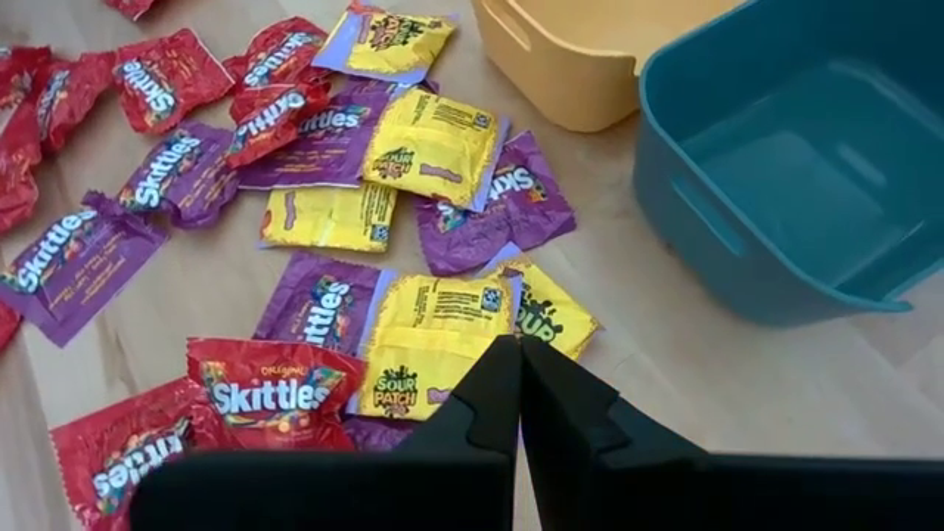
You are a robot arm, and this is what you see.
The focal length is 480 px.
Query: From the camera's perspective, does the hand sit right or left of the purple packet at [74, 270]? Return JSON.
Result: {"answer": "right"}
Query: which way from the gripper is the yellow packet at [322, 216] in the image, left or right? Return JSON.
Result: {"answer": "left"}
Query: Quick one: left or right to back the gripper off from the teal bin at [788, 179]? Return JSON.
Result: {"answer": "left"}
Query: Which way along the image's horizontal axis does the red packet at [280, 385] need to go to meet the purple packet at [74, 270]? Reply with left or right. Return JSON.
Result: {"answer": "left"}
